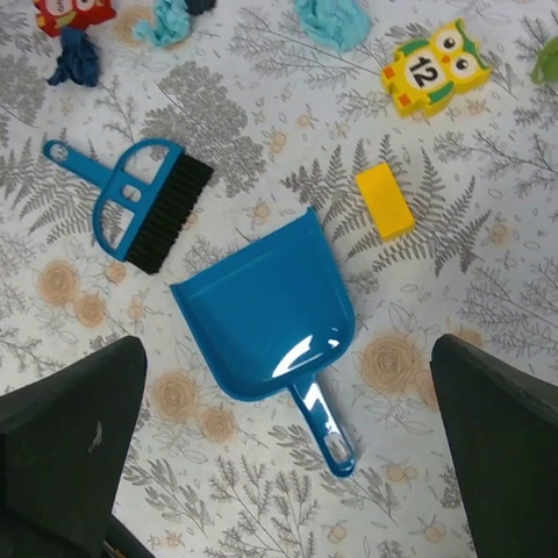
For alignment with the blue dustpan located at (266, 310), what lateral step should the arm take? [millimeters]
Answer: My estimate is 18mm left.
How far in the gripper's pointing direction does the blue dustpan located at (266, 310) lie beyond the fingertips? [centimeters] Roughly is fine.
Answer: Something like 15cm.
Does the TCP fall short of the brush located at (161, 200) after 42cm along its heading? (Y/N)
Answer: N.
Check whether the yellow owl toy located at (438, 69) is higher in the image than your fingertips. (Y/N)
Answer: Y.
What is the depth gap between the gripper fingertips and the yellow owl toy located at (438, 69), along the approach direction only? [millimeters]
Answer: About 271mm along the axis.
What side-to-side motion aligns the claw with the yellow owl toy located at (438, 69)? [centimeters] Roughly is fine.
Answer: Best guess: 11cm right.
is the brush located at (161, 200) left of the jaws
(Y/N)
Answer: Y.
